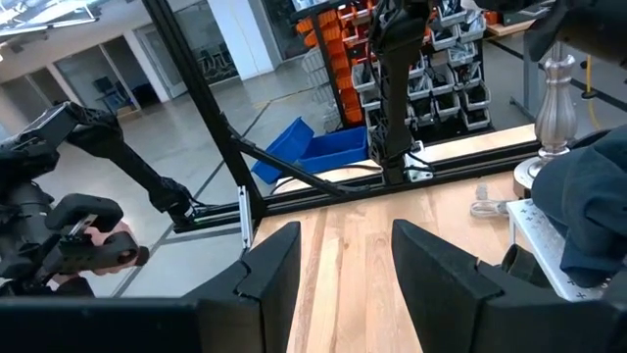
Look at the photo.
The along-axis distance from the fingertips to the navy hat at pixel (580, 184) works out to 146 mm.
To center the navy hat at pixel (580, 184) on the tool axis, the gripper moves 211 mm right and 40 mm down.
